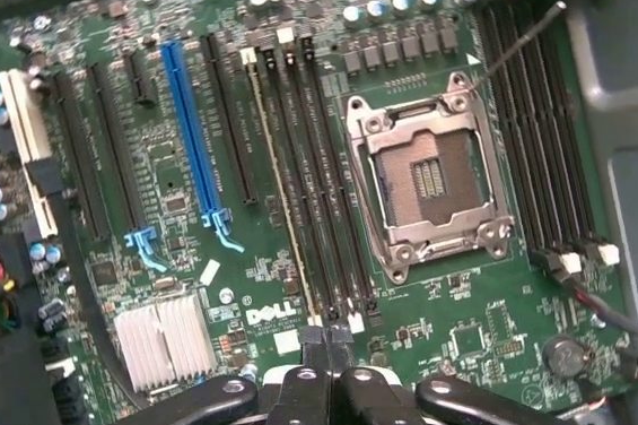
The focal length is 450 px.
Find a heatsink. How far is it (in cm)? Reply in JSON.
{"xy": [166, 346], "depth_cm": 23.5}
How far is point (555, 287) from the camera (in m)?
0.244
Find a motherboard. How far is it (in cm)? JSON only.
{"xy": [289, 148], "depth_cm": 23.5}
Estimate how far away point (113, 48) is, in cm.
23.6
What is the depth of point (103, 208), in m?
0.235
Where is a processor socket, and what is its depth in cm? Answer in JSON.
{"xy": [425, 157], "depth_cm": 23.6}
